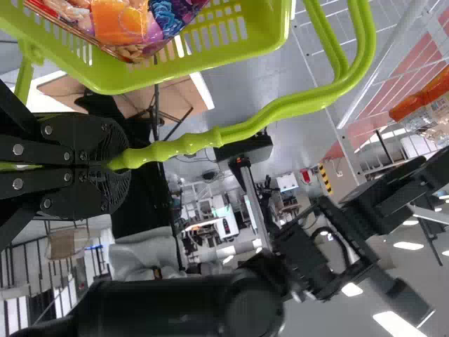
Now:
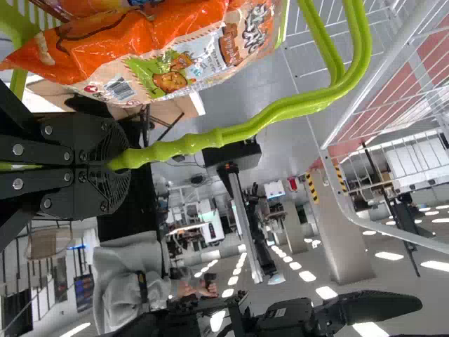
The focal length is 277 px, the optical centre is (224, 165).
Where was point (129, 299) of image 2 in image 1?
hidden
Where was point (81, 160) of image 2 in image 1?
on the gripper
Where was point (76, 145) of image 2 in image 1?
on the gripper
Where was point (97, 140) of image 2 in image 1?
on the gripper
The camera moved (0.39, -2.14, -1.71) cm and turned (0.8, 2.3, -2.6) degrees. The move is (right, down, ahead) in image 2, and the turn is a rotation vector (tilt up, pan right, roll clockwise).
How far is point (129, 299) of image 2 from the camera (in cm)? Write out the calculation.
Match in image 1: hidden, so can't triangulate
Estimated depth: about 125.2 cm
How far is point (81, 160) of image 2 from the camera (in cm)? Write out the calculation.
Match in image 1: it moves with the camera, so can't triangulate
Estimated depth: about 15.2 cm
